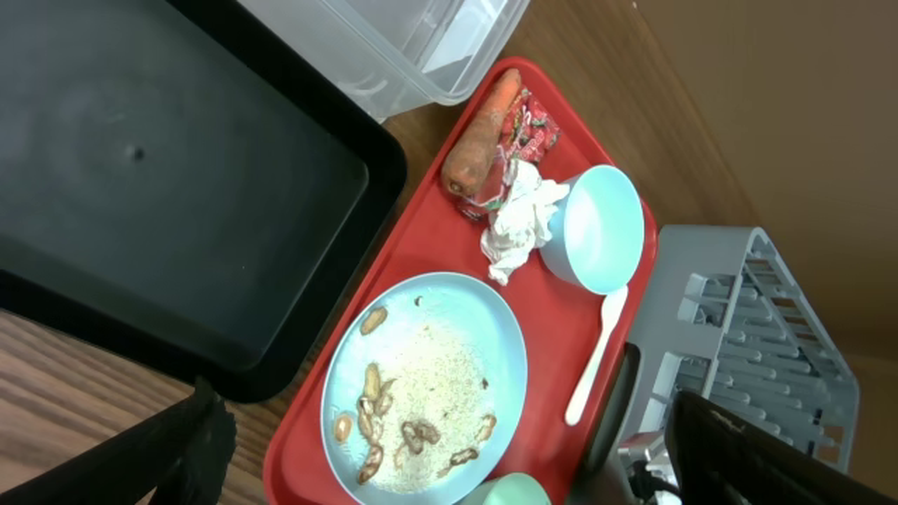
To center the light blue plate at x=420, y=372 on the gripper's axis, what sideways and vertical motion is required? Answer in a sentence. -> It's 2.3 cm left and 16.6 cm down.
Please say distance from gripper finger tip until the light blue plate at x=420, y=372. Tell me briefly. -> roughly 26.6 cm
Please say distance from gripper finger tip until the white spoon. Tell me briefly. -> roughly 41.6 cm
